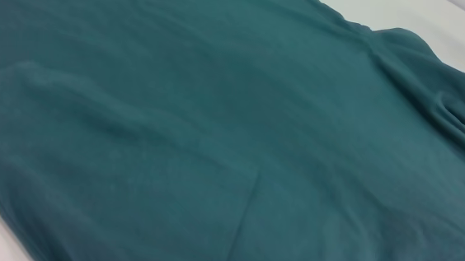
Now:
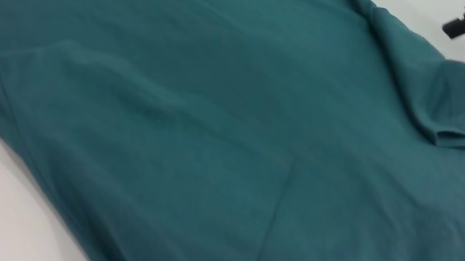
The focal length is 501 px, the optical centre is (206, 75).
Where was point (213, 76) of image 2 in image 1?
[177, 89]
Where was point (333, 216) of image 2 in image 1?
[298, 223]
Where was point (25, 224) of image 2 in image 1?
out of view
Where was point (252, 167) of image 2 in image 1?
[217, 179]
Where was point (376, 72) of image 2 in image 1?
[341, 77]
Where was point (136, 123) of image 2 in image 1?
[98, 142]
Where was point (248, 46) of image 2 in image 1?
[213, 57]
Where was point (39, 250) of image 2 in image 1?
out of view
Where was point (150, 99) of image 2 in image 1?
[113, 116]
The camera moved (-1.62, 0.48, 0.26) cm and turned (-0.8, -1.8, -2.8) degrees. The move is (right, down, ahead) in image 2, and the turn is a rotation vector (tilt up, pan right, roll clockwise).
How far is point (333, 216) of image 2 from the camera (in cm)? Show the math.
Match in image 1: (298, 223)
Lens distortion: small
Without the rotation = (298, 223) rotated by (0.8, 1.8, 2.8) degrees = (307, 221)
Shift in x = 307 - 333 = -26 px
Pixels from centre = 307 - 206 = 101 px
Depth = (focal length · move right - pixels from centre · move ahead) / shift = (501 · (-1.62) - 101 · 0.26) / (-26) = (-811.62 - 26.26) / (-26) = -837.88 / (-26) = 32.2 cm
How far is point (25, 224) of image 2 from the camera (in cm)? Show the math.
Match in image 1: out of view, so can't triangulate
Estimated depth ≈ 25.6 cm
